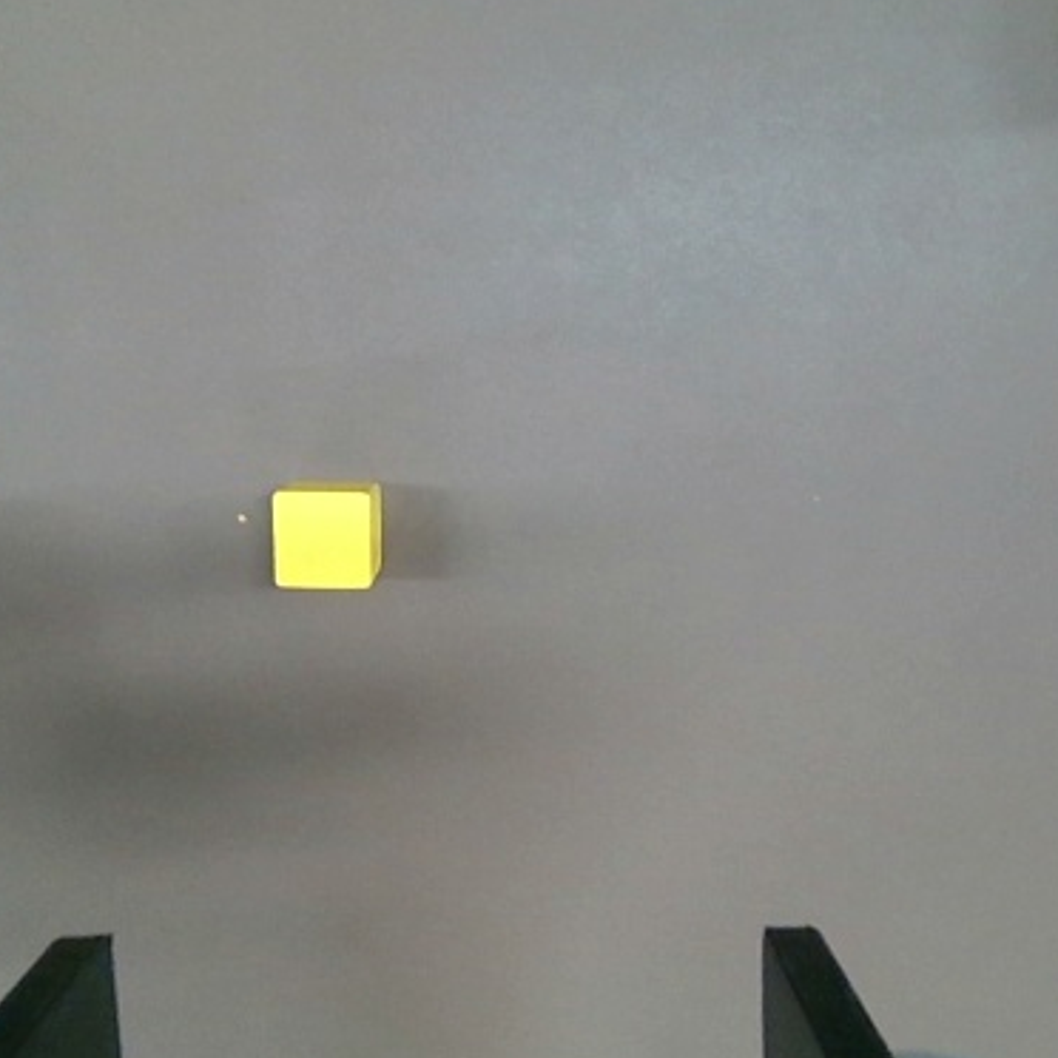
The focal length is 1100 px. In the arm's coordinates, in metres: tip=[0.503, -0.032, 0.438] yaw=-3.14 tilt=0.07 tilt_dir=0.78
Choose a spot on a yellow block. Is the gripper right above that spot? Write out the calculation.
Yellow block: pixel (325, 524)
Where the gripper would land: (523, 529)
Error right in the image ≈ -0.097 m
Error up in the image ≈ 0.010 m
Image right, in the arm's axes = (cos(yaw), sin(yaw)) = (cos(-3.14), sin(-3.14)) = (-1.000, -0.002)
Image up, in the arm's axes = (-sin(yaw), cos(yaw)) = (0.002, -1.000)
Move = error right * image right + error up * image up = -0.097 * (-1.000, -0.002) + 0.010 * (0.002, -1.000) = (0.097, -0.010) m
Goal = tip + move = (0.503, -0.032) + (0.097, -0.010) = (0.600, -0.042) m
Distance to move = sqrt(0.097^2 + (-0.010)^2) = 0.098 m
Lined up (within 0.02 m)? 0.098 >= 0.02, so no
